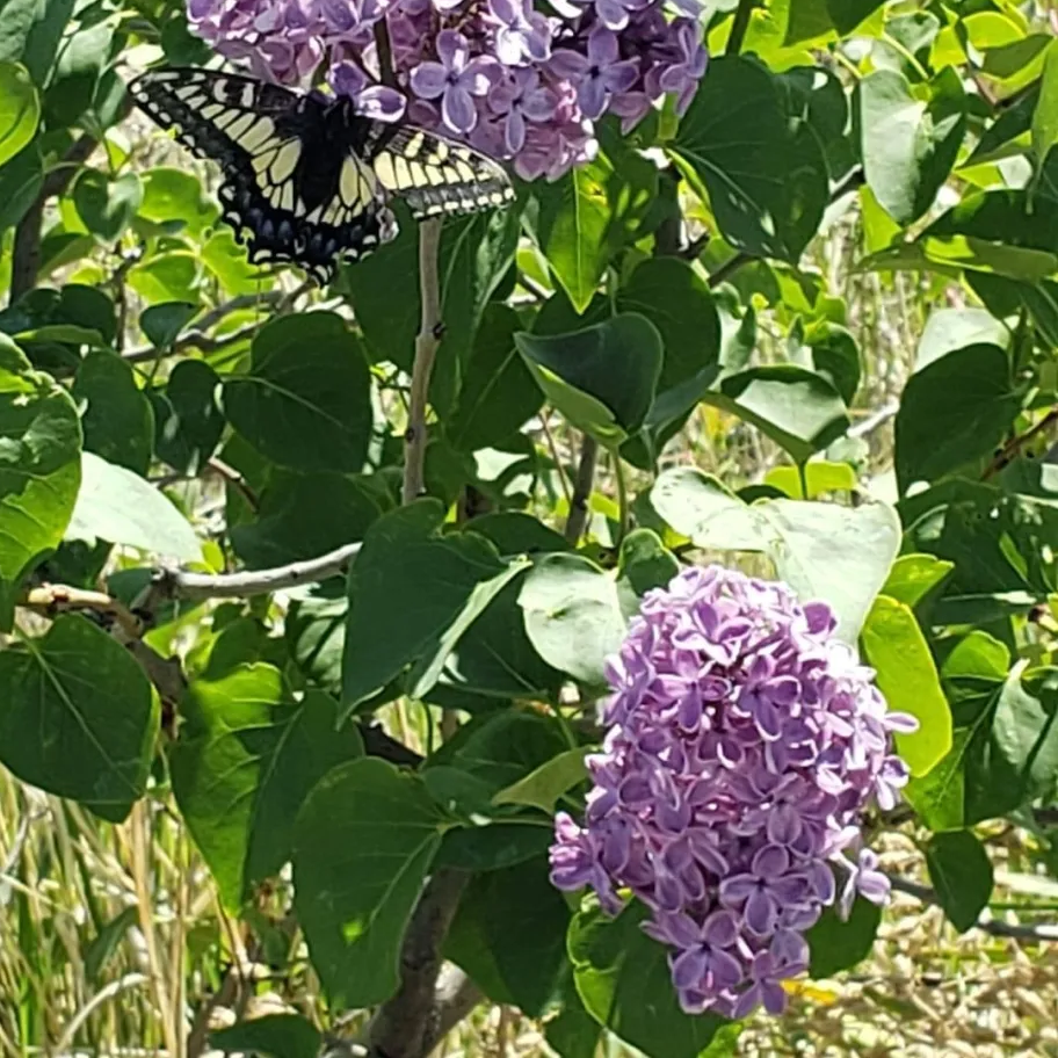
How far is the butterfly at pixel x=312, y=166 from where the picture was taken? 65.5 centimetres
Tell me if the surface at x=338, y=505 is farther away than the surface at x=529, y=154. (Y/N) Y
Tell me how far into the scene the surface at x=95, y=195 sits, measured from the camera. 85.6 centimetres
